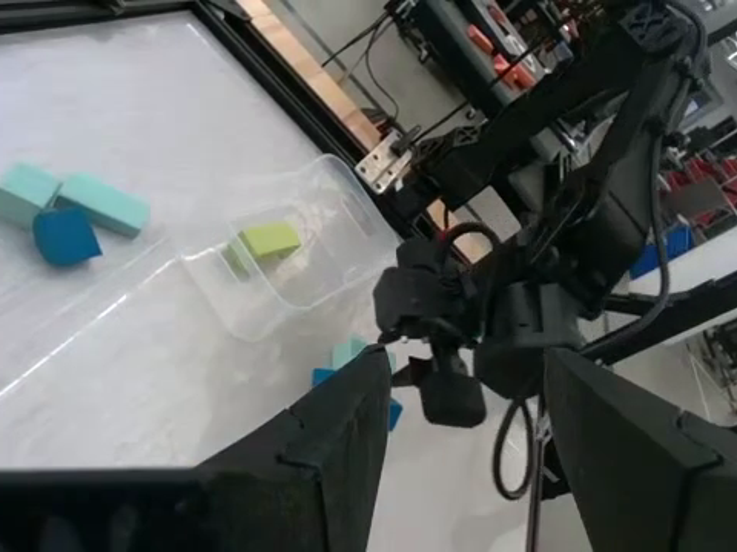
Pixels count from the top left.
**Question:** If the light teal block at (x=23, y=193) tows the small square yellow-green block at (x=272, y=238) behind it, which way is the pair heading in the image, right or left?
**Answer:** left

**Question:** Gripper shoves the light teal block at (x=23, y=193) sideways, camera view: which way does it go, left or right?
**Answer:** left

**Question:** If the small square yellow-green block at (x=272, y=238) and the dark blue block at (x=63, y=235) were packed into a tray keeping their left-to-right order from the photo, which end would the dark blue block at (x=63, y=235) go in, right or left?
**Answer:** left

